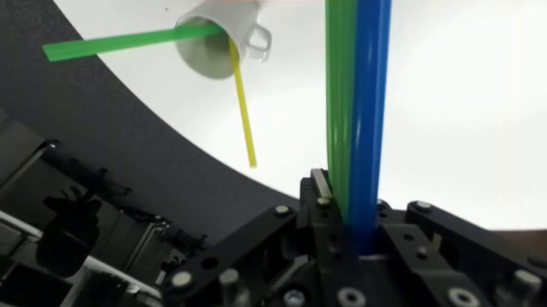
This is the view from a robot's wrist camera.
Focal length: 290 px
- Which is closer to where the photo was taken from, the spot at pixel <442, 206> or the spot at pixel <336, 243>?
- The spot at pixel <336, 243>
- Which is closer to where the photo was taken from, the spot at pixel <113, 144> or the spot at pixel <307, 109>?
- The spot at pixel <307, 109>
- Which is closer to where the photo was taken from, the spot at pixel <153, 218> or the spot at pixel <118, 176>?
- The spot at pixel <118, 176>
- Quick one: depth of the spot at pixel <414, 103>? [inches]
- 18.0 inches
